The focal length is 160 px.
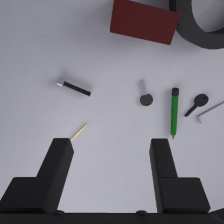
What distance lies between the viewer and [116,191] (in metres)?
0.373

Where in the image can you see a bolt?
[64,83]

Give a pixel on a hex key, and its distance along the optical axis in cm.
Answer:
[208, 110], 25.0 cm

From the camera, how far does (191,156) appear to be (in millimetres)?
312

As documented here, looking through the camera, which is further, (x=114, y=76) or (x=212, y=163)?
(x=212, y=163)

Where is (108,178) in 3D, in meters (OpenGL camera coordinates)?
(-0.006, -0.142, -0.346)

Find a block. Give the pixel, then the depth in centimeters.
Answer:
[143,21], 14.8 centimeters

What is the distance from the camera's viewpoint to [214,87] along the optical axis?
23.2cm

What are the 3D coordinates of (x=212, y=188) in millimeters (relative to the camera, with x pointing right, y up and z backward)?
(243, -186, -375)

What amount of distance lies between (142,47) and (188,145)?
0.666 ft

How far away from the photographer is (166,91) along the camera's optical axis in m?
0.235

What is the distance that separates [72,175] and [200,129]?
0.859 ft

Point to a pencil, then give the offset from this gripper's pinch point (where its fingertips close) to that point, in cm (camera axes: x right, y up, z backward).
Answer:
(174, 111), offset (9.6, 2.6, -12.2)

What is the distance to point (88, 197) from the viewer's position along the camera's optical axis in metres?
0.381

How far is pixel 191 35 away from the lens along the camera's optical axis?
0.172m

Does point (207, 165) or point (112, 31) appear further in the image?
point (207, 165)

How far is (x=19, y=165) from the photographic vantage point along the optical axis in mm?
317

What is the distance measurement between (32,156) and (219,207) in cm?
49.3

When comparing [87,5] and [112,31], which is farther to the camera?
[87,5]

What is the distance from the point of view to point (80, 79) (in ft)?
0.742

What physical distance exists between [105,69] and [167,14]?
3.93 inches
